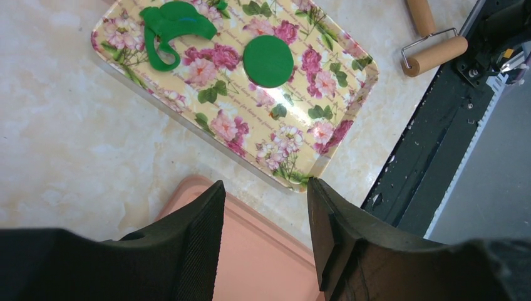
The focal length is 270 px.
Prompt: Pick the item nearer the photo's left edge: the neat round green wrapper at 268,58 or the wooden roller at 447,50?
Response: the neat round green wrapper

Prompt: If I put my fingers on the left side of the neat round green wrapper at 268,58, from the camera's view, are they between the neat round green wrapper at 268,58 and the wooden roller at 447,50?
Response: no

